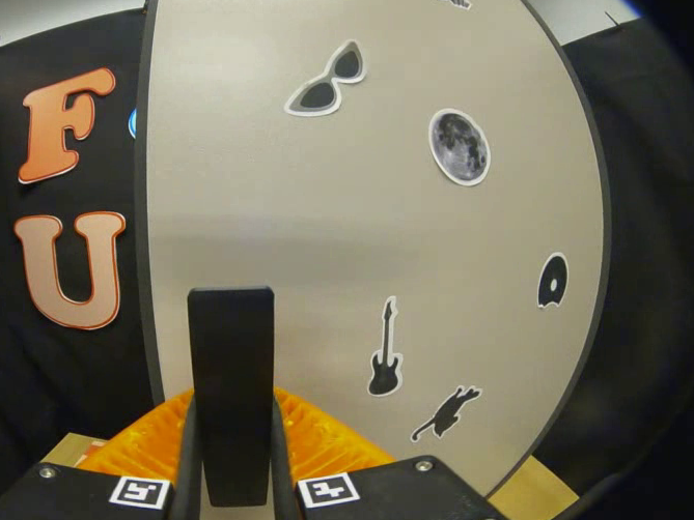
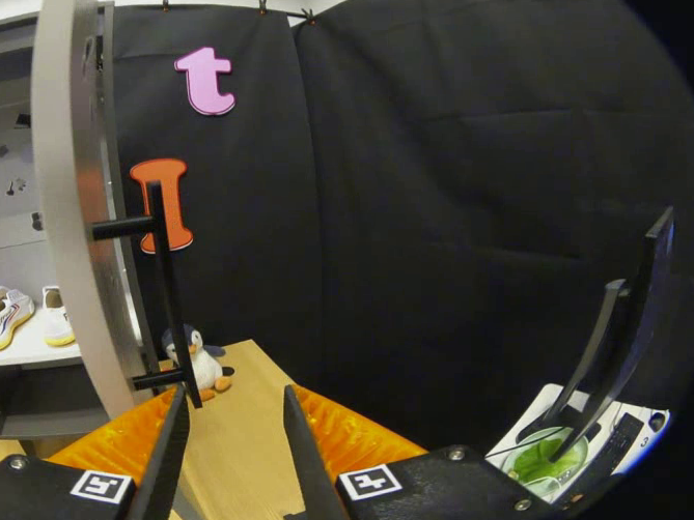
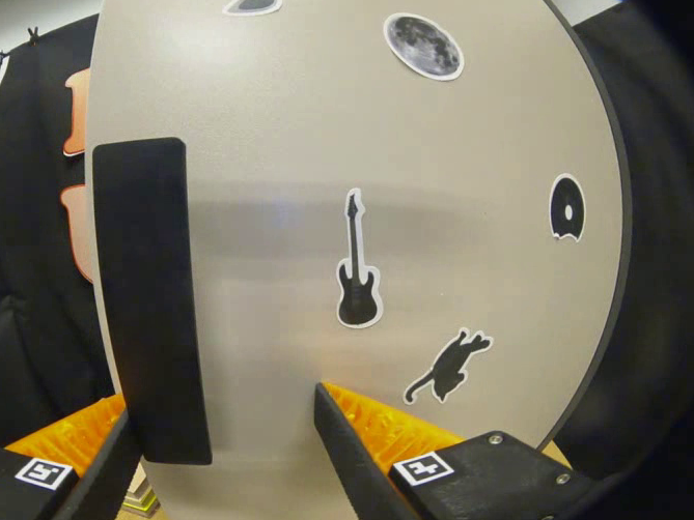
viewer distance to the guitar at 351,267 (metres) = 0.149
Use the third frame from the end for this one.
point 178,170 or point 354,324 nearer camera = point 178,170
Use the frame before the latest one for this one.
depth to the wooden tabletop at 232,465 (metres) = 0.502
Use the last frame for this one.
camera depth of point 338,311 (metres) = 0.150
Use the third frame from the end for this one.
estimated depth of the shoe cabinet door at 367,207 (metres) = 0.160
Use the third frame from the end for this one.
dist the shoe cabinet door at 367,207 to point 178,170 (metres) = 0.090
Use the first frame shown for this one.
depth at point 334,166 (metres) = 0.153
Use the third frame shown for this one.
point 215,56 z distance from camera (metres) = 0.120
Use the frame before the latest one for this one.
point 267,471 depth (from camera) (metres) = 0.497
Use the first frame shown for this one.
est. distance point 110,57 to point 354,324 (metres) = 0.887
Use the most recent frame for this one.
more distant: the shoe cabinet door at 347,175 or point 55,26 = point 55,26
